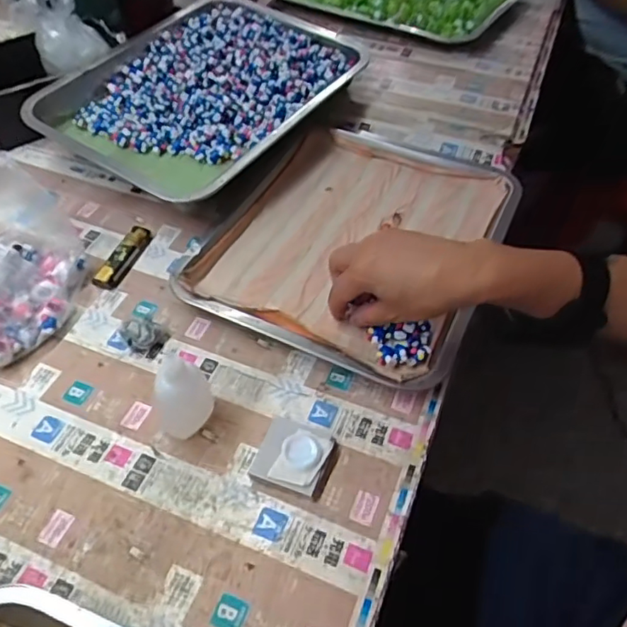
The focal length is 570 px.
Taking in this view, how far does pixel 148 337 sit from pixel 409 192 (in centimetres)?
30.7

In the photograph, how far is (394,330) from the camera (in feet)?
1.555

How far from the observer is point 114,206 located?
59.5cm

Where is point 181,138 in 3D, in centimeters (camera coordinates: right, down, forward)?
(-14.3, -19.0, 61.3)

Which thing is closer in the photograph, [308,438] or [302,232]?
[308,438]

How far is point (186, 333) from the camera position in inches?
19.75

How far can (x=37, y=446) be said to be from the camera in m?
0.427

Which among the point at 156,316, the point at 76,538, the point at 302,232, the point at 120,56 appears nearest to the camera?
the point at 76,538

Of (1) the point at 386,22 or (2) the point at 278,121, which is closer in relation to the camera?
(2) the point at 278,121

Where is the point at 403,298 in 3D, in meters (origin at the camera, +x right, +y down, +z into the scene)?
(0.067, -0.011, 0.420)

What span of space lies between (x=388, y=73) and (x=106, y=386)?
19.62 inches

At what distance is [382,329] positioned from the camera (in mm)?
476

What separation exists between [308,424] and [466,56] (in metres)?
0.529

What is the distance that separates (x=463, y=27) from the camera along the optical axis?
731 millimetres

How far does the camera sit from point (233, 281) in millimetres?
527

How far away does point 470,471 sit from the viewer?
112.2 cm

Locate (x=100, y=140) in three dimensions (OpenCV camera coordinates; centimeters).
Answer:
(-23.2, -18.8, 61.6)

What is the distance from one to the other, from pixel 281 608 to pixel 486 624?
9.81 inches

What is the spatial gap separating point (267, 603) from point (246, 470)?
91 millimetres

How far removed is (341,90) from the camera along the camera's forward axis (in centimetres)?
63.6

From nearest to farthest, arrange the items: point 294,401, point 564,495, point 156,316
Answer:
point 294,401 < point 156,316 < point 564,495

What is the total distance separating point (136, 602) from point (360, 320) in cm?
26.2

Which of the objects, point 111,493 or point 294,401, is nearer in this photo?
point 111,493
